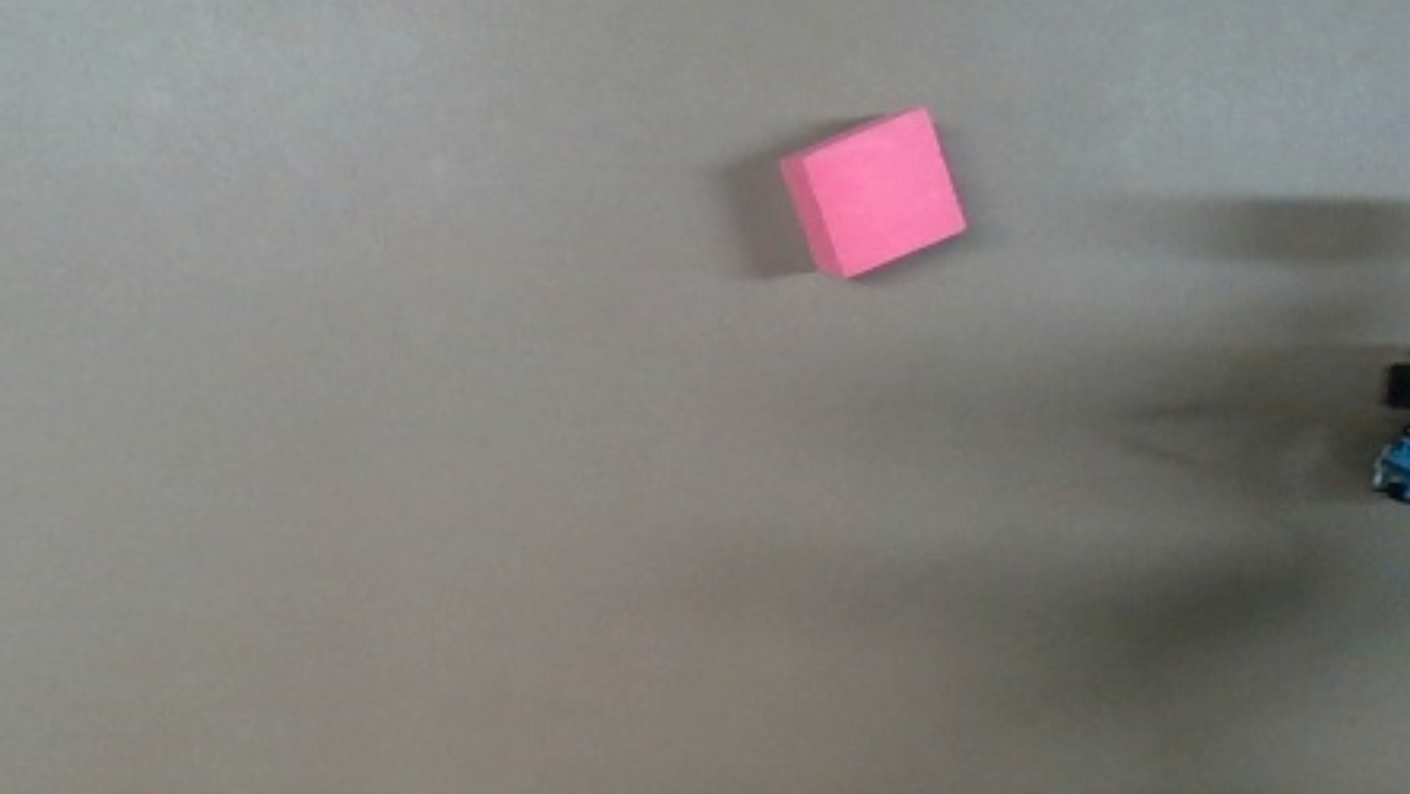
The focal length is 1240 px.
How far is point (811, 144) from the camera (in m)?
0.609
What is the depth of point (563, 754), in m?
0.679
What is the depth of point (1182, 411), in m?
0.629
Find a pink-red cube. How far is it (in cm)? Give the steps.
Position in the image: (874, 192)
Endpoints: (851, 130), (897, 259)
Size in the image = √((897 − 851)² + (259 − 130)²) = 137 px
Real size ≈ 6.2 cm
Depth = focal length × real size ÷ size in the image = 1240 × 6.2 ÷ 137 = 56.1 cm
